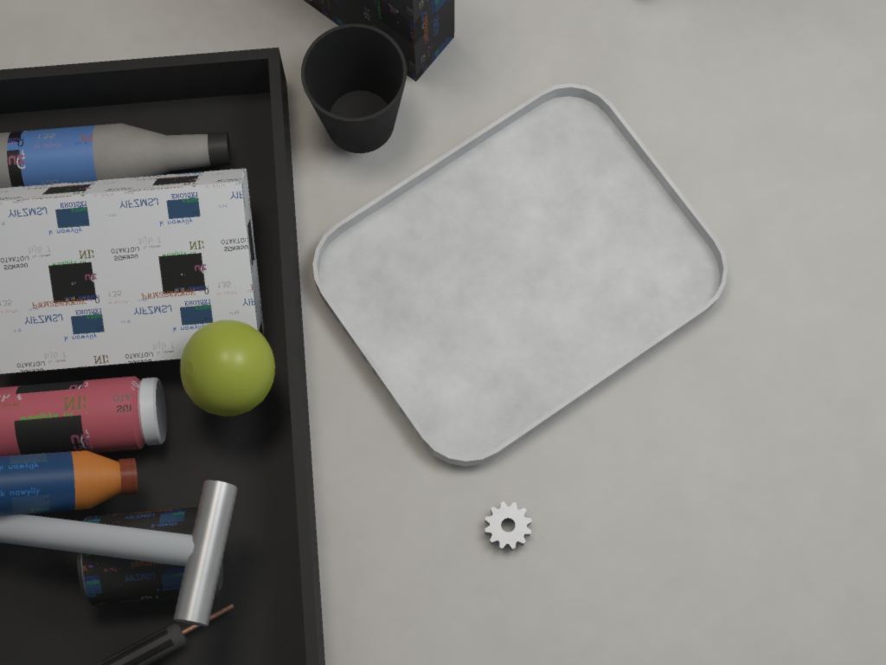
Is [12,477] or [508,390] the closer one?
[12,477]

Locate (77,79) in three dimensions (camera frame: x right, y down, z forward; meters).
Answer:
(-0.325, -0.225, 1.425)

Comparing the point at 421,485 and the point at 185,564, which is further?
the point at 421,485

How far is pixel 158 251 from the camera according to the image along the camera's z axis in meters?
1.338

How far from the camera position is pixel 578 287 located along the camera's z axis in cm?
143.7

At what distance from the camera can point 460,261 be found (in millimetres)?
1443

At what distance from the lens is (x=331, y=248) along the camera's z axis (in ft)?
4.746

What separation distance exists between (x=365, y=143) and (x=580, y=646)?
48.1 cm

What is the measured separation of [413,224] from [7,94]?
38.3cm

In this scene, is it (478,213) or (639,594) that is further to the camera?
(478,213)

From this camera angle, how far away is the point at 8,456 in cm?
130.3

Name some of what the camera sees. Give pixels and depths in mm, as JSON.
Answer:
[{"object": "cup", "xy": [355, 85], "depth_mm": 1477}]

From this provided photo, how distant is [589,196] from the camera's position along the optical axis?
146.0cm

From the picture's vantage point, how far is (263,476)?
1.391 m

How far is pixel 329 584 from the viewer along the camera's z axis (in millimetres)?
1370

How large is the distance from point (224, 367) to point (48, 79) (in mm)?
334

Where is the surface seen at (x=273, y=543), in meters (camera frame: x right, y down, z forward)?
(-0.145, 0.181, 1.376)

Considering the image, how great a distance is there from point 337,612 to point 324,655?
39 millimetres
